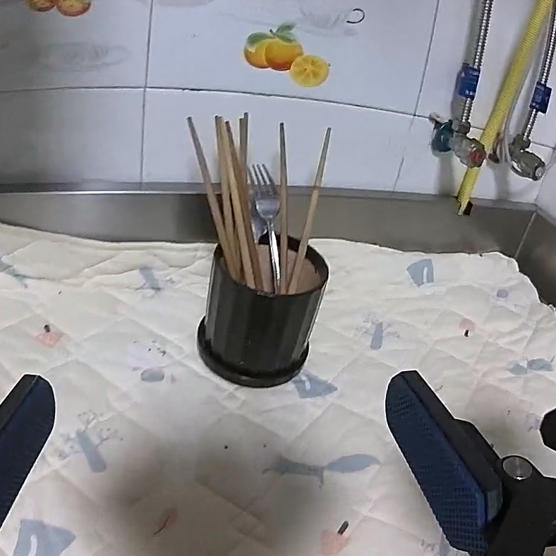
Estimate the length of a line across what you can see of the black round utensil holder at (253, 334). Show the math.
True span ≈ 9.6 cm
Edges: (207, 301), (313, 324)
Span in the image = √((313 - 207)² + (324 - 301)²) = 108 px
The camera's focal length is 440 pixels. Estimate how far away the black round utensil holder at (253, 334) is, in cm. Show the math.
Depth = focal length · true span / span in the image = 440 · 9.6 / 108 = 39.1 cm
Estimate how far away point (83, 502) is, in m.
0.276
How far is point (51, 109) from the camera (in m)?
0.415
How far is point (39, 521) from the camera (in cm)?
25.4
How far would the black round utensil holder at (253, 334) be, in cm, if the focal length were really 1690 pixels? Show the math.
Depth = focal length · true span / span in the image = 1690 · 9.6 / 108 = 150.2 cm
